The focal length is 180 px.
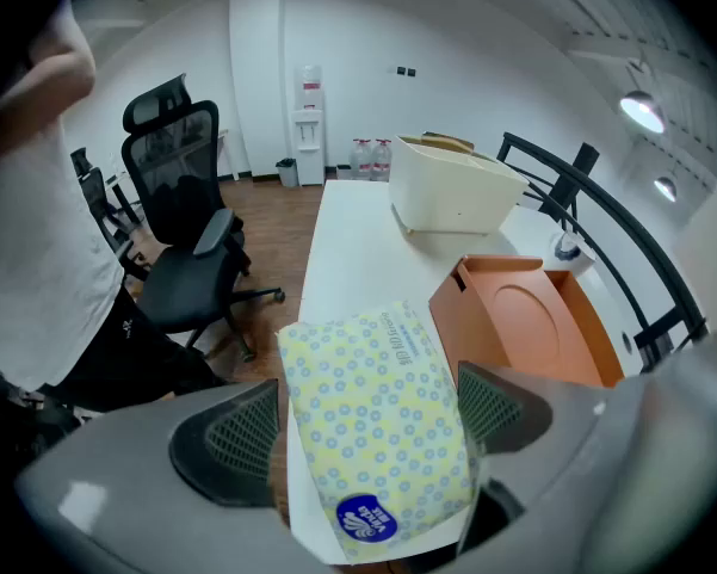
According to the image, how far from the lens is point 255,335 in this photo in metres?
0.806

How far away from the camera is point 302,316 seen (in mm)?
192

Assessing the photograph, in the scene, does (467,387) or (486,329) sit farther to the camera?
(486,329)

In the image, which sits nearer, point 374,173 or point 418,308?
point 418,308

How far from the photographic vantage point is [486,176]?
192 millimetres

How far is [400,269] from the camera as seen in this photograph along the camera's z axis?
0.797 ft

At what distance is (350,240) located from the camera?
0.270 m

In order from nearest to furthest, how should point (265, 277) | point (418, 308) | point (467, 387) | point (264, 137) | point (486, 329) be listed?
1. point (467, 387)
2. point (486, 329)
3. point (418, 308)
4. point (265, 277)
5. point (264, 137)

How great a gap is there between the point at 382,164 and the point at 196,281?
1983 mm

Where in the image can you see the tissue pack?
(379, 446)

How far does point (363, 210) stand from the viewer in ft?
1.062

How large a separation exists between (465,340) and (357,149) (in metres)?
2.118

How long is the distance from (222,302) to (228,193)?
5.952 ft

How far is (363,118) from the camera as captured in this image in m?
1.500

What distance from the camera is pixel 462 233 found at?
1.016ft

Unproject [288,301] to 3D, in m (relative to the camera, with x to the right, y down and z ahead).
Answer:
(-0.375, 0.077, 0.924)

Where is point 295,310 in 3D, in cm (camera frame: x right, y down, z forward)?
(-32.5, 12.3, 89.7)

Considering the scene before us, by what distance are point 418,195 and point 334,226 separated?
0.458 ft
